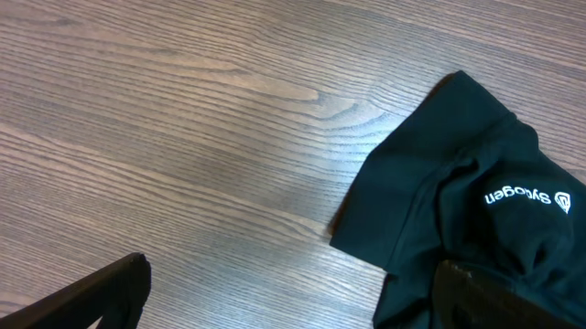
Sliding the white logo at pixel (562, 196) straight sideways out of the frame, which way is the shorter trip, right or left?

right

If the arm jogs its gripper a bit to the left in the camera image, does that move it away from or toward the white logo at pixel (562, 196)?

away from

